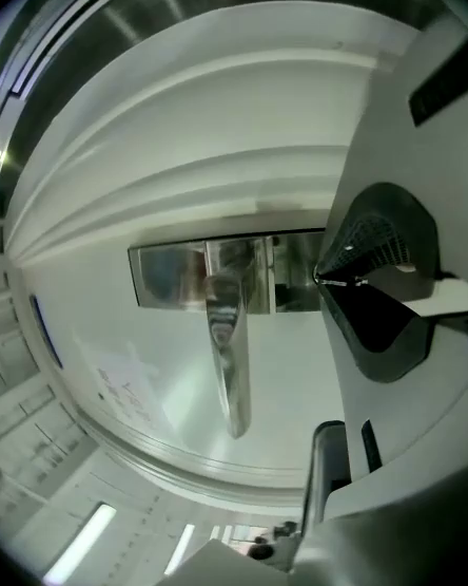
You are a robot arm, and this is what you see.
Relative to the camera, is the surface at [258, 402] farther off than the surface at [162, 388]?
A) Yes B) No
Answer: B)
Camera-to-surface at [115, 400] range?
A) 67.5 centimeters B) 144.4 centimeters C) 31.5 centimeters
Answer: C)
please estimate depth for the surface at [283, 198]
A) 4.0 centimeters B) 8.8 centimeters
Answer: B)
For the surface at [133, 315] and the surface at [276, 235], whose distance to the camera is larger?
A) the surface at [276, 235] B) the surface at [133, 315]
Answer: B)
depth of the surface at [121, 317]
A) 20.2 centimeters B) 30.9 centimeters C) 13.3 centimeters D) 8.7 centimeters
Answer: A)
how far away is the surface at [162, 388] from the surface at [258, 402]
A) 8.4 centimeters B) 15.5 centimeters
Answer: B)
